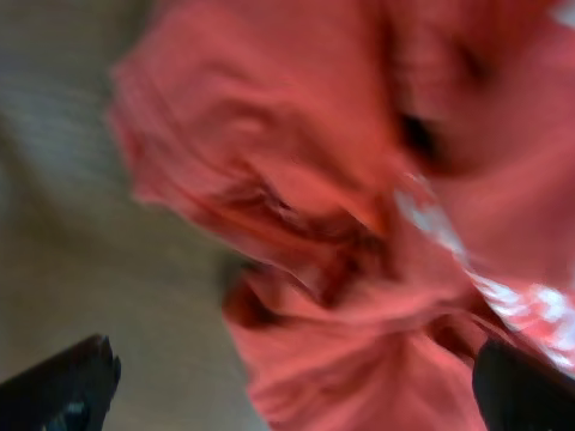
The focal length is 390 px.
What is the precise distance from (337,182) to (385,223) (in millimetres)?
29

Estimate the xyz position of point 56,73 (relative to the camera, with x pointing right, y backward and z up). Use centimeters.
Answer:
(-11.3, -19.0, 6.9)

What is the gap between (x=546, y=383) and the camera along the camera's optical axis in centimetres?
6.9

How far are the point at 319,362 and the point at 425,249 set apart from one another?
8.7 centimetres

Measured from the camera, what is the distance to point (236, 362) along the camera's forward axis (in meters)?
0.241

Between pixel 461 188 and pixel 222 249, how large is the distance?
0.418 feet

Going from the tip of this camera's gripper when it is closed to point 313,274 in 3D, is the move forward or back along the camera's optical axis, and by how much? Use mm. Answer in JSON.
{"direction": "forward", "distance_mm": 84}

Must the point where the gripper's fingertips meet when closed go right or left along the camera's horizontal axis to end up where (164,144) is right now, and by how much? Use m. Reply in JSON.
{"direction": "left", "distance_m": 0.055}

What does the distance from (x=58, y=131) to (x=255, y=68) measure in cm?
11.5

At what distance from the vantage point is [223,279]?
0.731 feet

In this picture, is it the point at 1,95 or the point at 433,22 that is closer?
the point at 433,22

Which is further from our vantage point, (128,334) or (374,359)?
(128,334)

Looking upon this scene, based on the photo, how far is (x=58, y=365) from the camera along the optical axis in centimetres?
7.5

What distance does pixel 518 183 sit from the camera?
147 mm

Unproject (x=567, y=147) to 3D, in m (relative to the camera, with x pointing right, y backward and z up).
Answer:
(0.106, -0.143, 0.026)

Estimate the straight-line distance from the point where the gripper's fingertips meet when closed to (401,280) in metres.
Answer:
0.091

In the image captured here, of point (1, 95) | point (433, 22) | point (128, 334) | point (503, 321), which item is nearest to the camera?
point (433, 22)

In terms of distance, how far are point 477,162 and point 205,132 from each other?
0.110 meters

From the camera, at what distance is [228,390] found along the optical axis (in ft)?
0.817

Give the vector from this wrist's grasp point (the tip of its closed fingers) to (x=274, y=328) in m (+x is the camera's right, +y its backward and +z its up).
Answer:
(-0.008, -0.106, -0.024)

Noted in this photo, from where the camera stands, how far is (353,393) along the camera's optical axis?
21.8 centimetres

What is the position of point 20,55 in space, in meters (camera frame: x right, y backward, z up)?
(-0.129, -0.189, 0.077)

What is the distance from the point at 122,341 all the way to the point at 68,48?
16.7 centimetres

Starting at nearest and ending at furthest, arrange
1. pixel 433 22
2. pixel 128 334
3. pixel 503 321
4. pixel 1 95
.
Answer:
pixel 433 22 → pixel 503 321 → pixel 1 95 → pixel 128 334

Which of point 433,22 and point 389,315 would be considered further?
point 389,315

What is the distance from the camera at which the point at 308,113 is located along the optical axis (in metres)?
0.159

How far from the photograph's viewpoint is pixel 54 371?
2.87 inches
